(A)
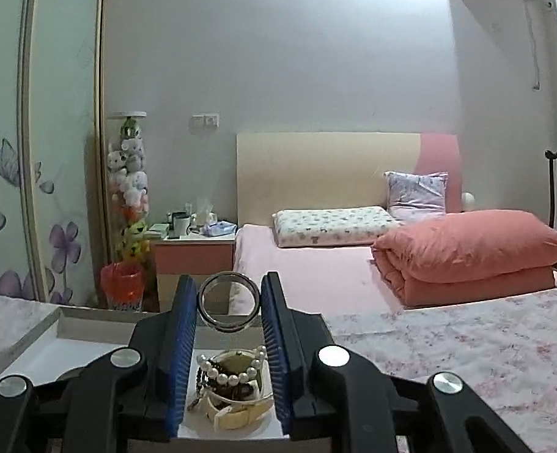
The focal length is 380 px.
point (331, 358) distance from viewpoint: 8 cm
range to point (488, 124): 235 cm
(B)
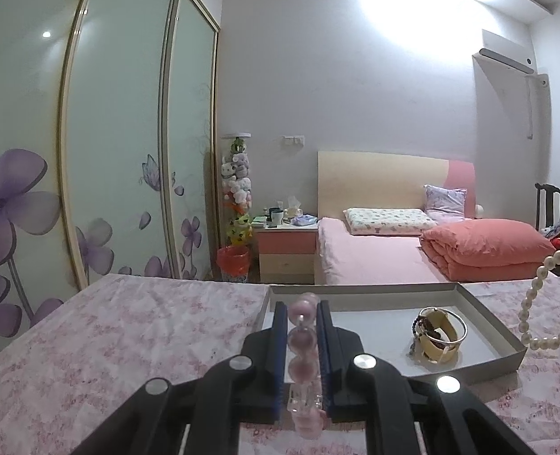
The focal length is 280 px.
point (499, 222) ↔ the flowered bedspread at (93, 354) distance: 173 cm
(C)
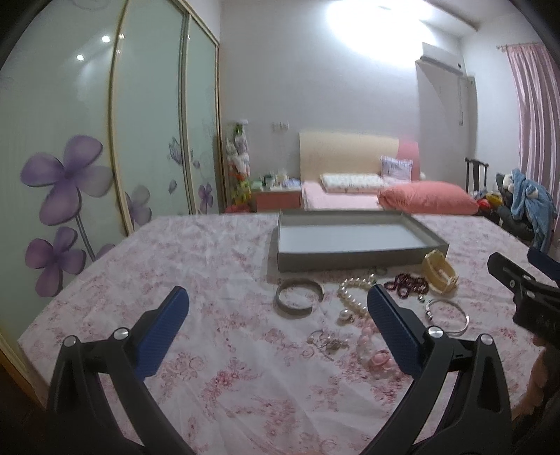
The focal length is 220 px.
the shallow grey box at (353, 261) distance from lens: 32 cm
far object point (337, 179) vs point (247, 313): Point (337, 179)
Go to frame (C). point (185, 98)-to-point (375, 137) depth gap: 79 cm
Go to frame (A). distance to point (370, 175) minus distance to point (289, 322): 218 cm
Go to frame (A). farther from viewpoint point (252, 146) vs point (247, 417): Point (252, 146)
